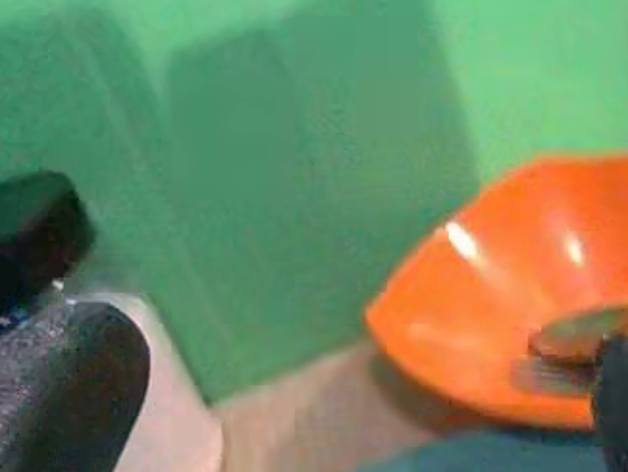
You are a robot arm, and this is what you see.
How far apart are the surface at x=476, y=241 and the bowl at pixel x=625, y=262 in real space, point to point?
approx. 6.8 cm

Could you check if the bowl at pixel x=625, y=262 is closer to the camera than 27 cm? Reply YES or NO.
NO

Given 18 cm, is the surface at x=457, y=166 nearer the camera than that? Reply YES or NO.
NO

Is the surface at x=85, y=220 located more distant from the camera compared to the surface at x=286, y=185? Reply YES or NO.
NO

